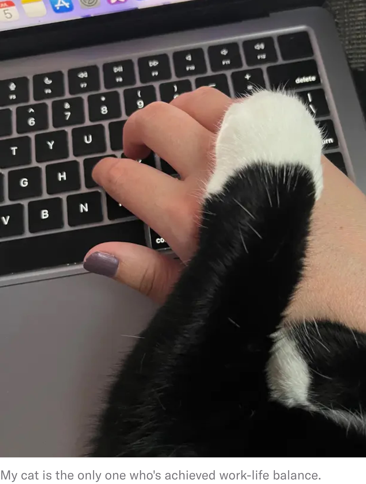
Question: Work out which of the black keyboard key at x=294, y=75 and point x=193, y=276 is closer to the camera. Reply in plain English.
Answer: Between the black keyboard key at x=294, y=75 and point x=193, y=276, the one that comes first in depth is point x=193, y=276.

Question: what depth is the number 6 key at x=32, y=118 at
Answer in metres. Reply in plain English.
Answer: The depth of the number 6 key at x=32, y=118 is 0.350 m.

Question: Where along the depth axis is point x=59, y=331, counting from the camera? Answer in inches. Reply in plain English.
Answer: The camera is separated from point x=59, y=331 by 12.5 in.

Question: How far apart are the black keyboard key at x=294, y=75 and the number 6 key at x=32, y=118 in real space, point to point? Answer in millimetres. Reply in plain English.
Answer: A straight line from the black keyboard key at x=294, y=75 to the number 6 key at x=32, y=118 would be 138 mm long.

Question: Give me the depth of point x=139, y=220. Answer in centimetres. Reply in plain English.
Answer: Point x=139, y=220 sits 32.8 cm from the camera.

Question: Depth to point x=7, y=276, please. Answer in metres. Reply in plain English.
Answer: Seen from the camera, point x=7, y=276 lies at a depth of 0.324 m.

